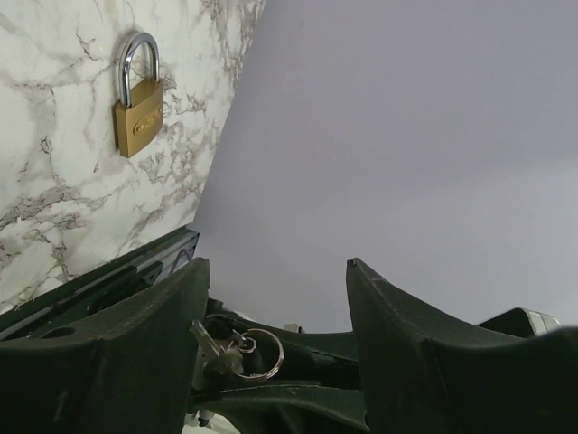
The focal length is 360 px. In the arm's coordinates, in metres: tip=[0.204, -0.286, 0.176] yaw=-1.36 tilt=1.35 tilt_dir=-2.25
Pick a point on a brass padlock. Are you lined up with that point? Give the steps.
Brass padlock: pixel (139, 108)
Going straight down, the gripper lands: left of the picture
Gap right in the picture: about 0.043 m
Gap up in the picture: about -0.169 m
Picture right, in the arm's axes = (cos(yaw), sin(yaw)) = (cos(-1.36), sin(-1.36)) = (0.209, -0.978)
Picture up, in the arm's axes = (-sin(yaw), cos(yaw)) = (0.978, 0.209)
Move = gap right * picture right + gap up * picture up = 0.043 * (0.209, -0.978) + (-0.169) * (0.978, 0.209) = (-0.156, -0.077) m
Goal = tip + move = (0.204, -0.286) + (-0.156, -0.077) = (0.048, -0.363) m
Distance to move = sqrt((-0.156)^2 + (-0.077)^2) = 0.174 m
Lined up (within 0.02 m)? 0.174 >= 0.02, so no
